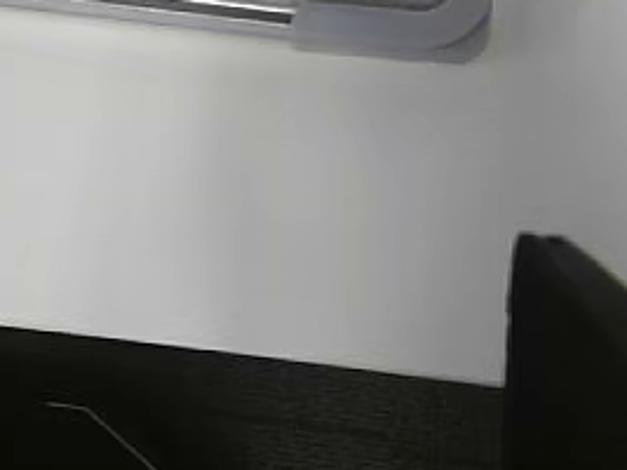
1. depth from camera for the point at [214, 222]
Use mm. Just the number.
289
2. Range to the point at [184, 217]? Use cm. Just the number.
28.9
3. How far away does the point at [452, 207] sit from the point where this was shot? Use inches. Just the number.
11.4
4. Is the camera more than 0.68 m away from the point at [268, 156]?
nope
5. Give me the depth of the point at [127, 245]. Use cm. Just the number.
28.9
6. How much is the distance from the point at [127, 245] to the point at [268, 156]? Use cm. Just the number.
4.2
